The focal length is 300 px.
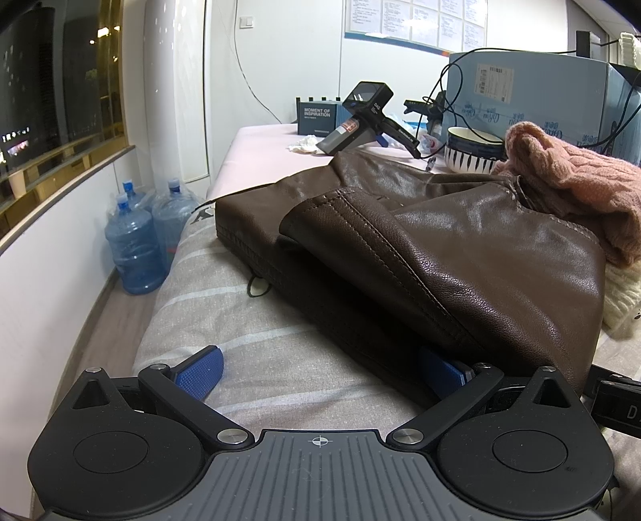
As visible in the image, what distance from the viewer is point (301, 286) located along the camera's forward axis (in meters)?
0.167

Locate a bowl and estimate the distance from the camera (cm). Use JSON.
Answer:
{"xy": [475, 150], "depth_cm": 44.2}

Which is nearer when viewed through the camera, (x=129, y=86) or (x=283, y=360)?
(x=283, y=360)

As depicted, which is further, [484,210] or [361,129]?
[361,129]

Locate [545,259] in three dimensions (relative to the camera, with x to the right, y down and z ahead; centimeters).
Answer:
(13.9, -1.0, 15.0)

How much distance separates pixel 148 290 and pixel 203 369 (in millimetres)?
1382

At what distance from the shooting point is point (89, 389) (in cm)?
7.1

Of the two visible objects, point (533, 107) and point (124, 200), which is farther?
point (124, 200)

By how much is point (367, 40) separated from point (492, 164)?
5.730 feet

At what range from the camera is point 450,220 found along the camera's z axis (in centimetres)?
18.7

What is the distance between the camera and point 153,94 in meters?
1.091

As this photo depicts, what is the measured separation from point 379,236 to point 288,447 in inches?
4.12

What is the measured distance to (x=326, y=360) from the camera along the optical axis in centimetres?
14.7

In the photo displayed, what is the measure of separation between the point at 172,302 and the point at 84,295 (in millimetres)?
1257

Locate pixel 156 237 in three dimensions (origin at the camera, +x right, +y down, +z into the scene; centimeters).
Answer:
(-75.1, -17.9, 121.3)

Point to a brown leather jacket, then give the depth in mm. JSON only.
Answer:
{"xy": [461, 249], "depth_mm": 156}

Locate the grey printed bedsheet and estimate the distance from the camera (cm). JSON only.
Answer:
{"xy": [257, 321], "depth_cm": 16.9}

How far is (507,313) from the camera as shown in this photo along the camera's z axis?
10.9 centimetres

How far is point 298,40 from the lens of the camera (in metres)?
1.455

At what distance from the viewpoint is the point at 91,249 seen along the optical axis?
3.569 feet
